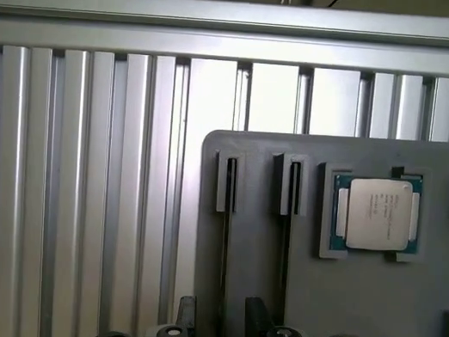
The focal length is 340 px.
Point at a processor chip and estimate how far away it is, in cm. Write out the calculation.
Location: (380, 202)
Edges: (376, 249), (382, 179)
Size in pixels = √((382 - 376)² + (249 - 179)²) = 70 px
Physical size ≈ 4.2 cm
Distance = focal length · physical size / size in pixels = 340 · 4.2 / 70 = 20.4 cm
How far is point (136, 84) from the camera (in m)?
0.217
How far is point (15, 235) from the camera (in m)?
0.222
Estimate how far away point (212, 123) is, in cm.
21.7
